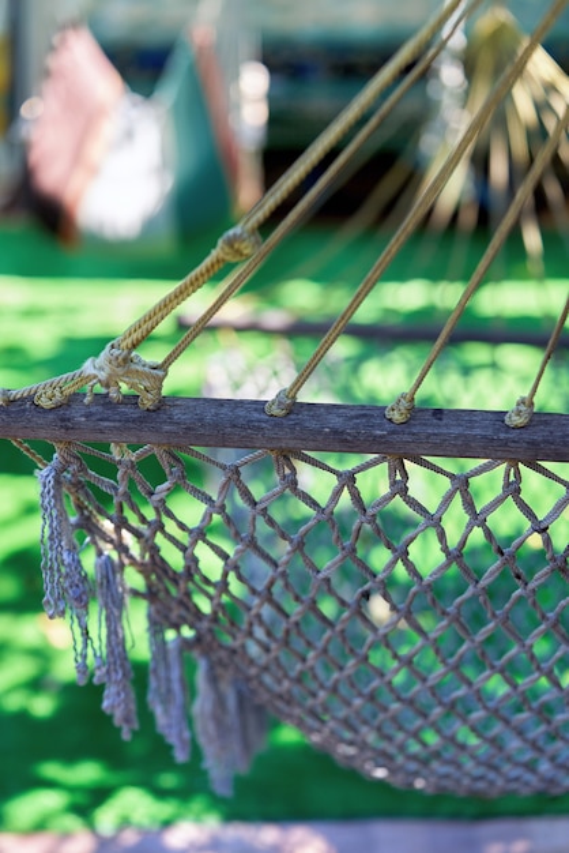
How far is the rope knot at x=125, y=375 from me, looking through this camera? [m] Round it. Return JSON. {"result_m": 1.4}
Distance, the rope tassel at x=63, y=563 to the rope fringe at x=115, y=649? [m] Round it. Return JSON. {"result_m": 0.1}
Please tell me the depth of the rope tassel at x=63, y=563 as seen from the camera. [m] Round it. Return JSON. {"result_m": 1.4}
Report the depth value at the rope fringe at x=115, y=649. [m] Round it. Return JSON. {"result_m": 1.5}
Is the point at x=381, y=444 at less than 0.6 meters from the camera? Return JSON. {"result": false}
